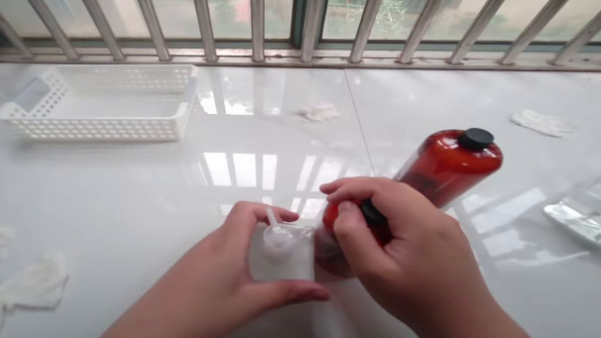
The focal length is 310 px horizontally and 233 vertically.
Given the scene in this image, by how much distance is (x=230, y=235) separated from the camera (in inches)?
10.20

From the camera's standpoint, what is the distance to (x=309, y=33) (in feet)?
1.73

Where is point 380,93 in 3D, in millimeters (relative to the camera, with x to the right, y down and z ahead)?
(171, -219, 666)

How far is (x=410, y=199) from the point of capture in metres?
0.24

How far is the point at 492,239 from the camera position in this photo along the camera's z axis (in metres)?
1.55

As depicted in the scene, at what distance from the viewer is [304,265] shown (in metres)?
0.31

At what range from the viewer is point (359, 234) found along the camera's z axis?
0.778 feet

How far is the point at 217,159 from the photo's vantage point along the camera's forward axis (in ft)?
4.45

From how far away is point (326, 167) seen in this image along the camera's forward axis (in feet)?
3.25

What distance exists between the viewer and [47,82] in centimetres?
43.6
